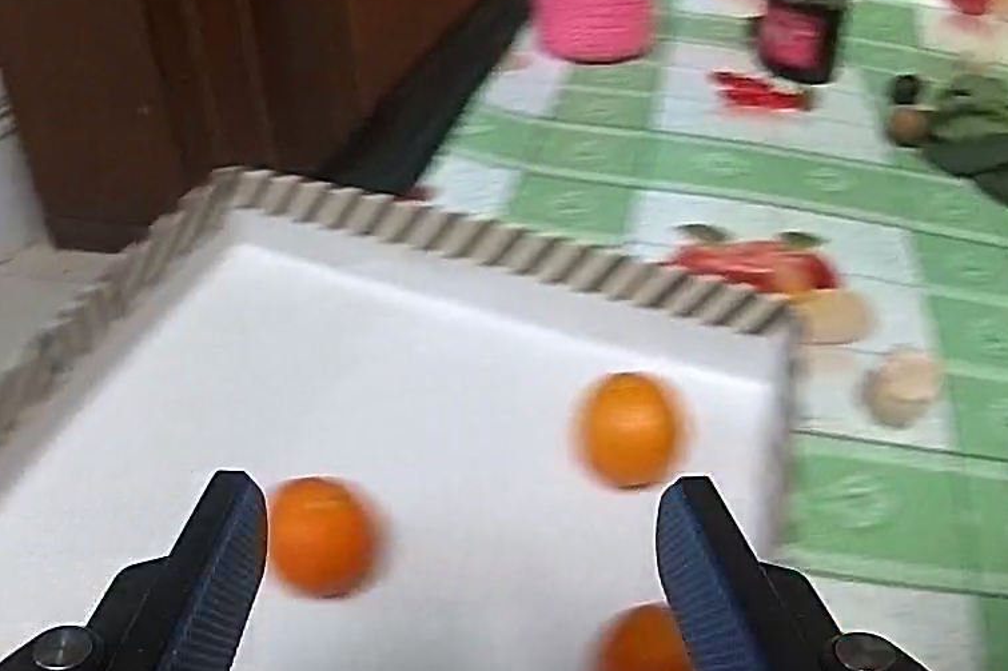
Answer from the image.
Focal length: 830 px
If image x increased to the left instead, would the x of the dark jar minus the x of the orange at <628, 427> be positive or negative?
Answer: Negative
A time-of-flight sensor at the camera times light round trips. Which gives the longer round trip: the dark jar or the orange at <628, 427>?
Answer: The dark jar
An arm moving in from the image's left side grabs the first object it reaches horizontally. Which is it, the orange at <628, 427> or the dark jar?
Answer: The orange
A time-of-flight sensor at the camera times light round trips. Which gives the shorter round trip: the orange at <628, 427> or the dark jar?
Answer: The orange
